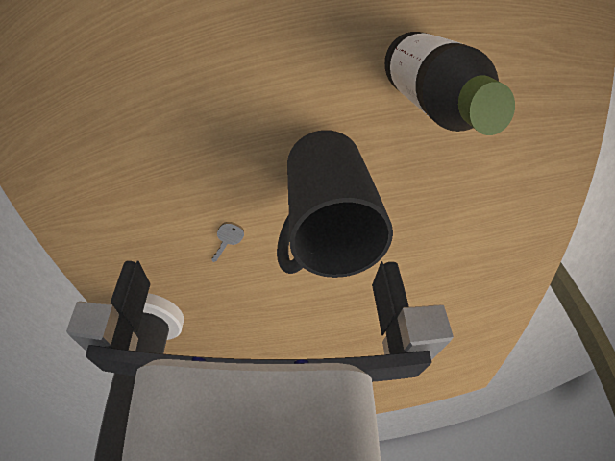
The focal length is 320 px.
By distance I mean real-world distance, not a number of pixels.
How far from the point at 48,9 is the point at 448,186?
408 millimetres

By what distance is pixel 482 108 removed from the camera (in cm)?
14.0

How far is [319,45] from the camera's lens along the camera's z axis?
21.5 cm

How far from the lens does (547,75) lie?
227 mm

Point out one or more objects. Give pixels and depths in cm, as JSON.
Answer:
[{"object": "bottle", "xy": [450, 83], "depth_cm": 15.1}, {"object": "mug", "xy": [335, 226], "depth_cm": 26.2}, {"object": "key", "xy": [228, 236], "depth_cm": 32.3}]

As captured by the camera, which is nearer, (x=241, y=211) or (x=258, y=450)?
(x=258, y=450)

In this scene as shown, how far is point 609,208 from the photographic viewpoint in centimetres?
128.5

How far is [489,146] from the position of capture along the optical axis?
276 millimetres

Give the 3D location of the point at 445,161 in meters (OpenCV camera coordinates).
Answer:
(0.133, -0.065, 0.286)

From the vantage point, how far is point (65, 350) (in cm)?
186.7

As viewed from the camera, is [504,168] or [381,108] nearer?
[381,108]

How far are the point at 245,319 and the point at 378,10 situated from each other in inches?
15.31

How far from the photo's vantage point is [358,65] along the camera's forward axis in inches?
8.94

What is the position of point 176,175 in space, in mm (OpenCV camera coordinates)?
(-120, -51, 277)

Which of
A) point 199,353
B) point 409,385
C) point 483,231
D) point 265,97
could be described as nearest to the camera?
point 265,97

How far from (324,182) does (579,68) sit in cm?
30.5

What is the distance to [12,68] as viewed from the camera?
0.180 m

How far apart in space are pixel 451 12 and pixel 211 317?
0.441 meters
